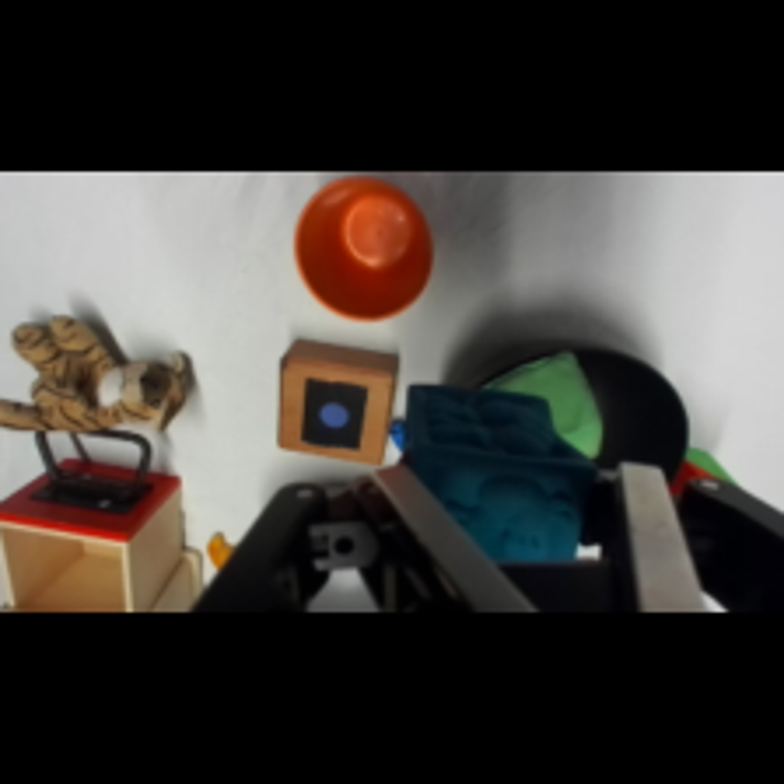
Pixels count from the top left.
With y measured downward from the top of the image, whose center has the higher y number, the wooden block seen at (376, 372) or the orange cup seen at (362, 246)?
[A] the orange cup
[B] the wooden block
B
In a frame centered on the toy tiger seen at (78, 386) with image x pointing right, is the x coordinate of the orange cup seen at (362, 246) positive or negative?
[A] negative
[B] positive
B
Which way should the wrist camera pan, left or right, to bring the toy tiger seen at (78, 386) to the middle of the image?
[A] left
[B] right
A
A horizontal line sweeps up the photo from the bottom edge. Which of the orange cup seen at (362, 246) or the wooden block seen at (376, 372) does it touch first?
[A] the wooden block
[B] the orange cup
A
